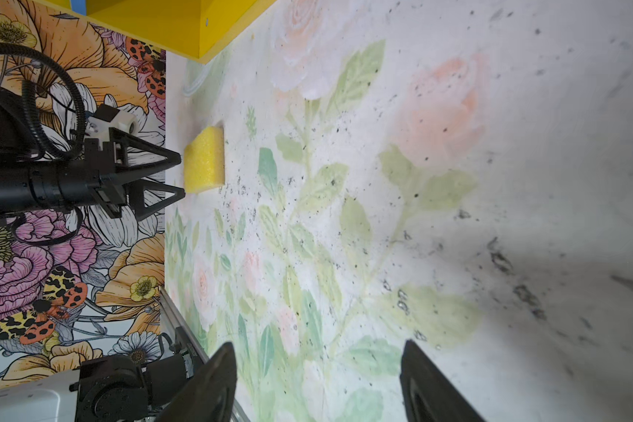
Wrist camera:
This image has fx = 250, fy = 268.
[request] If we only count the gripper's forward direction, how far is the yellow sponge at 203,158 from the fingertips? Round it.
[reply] 0.26 meters
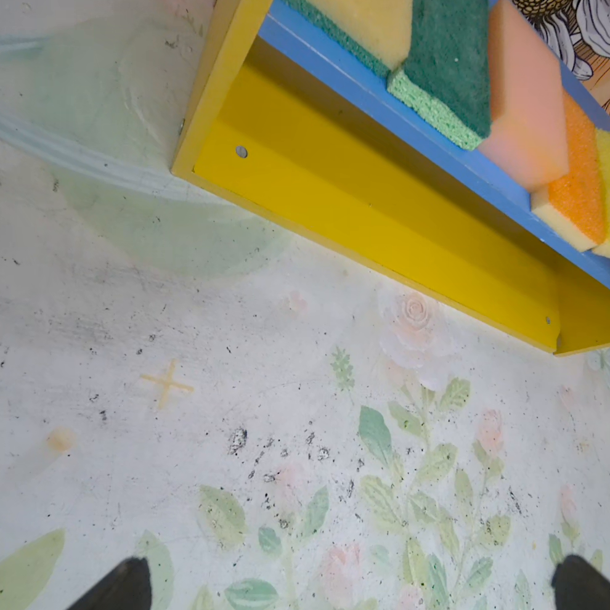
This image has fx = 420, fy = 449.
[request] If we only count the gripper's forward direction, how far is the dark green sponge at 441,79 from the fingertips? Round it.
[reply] 0.21 meters
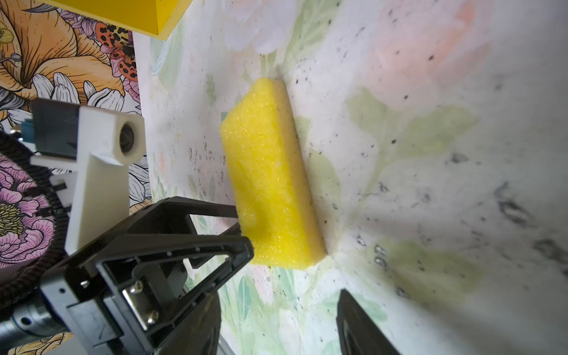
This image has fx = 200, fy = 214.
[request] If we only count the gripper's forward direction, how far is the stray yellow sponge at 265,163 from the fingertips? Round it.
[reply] 0.07 meters
